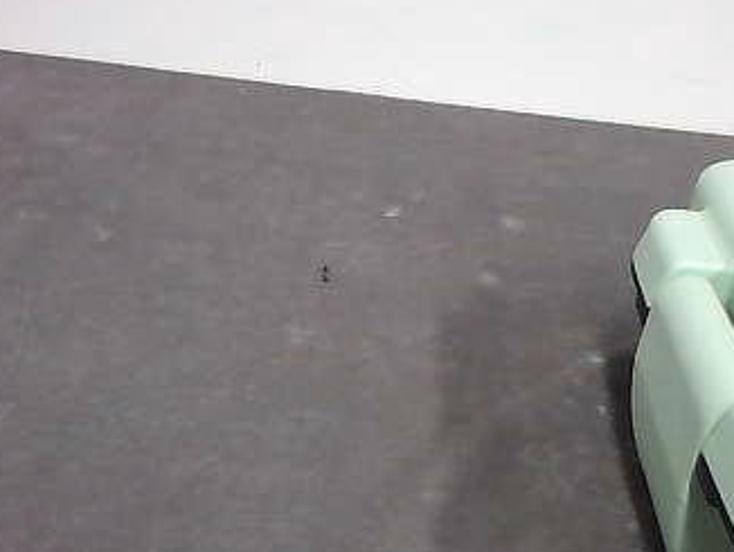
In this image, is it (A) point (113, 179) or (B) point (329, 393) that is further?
(A) point (113, 179)

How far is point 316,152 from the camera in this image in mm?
613

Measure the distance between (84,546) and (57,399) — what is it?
7.8 centimetres

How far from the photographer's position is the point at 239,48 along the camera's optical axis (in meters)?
0.71

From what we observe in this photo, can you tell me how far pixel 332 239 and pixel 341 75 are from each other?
0.787ft

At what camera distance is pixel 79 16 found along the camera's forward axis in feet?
2.32

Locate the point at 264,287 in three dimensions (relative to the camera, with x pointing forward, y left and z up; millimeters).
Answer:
(454, 44, -5)

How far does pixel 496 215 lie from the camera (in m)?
0.55

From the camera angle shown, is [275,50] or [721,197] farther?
[275,50]

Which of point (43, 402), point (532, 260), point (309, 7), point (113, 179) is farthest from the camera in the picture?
point (309, 7)

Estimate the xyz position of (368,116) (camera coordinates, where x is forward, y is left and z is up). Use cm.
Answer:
(68.3, -0.1, 10.4)

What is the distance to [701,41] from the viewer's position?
27.33 inches

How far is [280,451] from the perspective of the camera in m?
0.35

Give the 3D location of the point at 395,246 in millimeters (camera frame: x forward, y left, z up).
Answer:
(504, -14, 14)

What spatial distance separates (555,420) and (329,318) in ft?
0.36

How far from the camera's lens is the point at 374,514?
0.32 metres

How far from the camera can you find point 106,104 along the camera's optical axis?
65.7 centimetres

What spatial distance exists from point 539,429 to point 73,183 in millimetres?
289

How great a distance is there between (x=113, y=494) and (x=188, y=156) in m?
0.30

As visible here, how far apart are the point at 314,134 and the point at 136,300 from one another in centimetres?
23.6

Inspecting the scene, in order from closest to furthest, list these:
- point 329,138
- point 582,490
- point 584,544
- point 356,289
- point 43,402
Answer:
point 584,544 → point 582,490 → point 43,402 → point 356,289 → point 329,138

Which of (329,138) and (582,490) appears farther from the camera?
(329,138)

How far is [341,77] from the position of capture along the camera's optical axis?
2.350 ft
